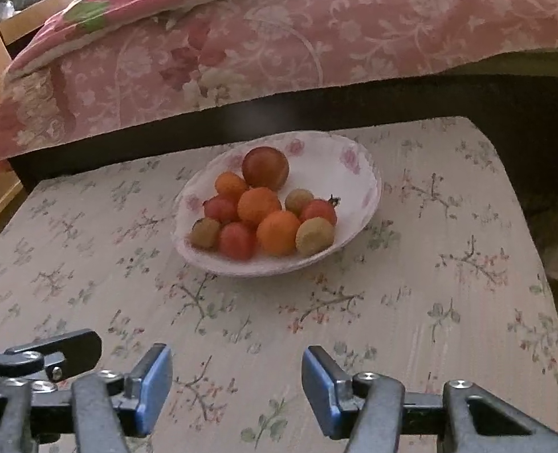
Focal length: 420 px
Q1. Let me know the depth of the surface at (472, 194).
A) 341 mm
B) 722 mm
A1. A

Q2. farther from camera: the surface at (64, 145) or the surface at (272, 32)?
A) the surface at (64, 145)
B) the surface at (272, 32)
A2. A

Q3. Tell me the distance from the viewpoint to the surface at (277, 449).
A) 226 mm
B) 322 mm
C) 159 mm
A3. A

